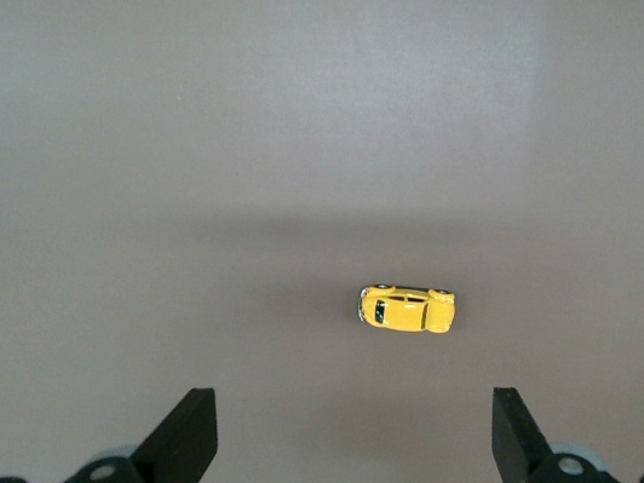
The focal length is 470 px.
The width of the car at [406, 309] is 4.8 cm.
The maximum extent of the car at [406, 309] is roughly 10.9 cm.
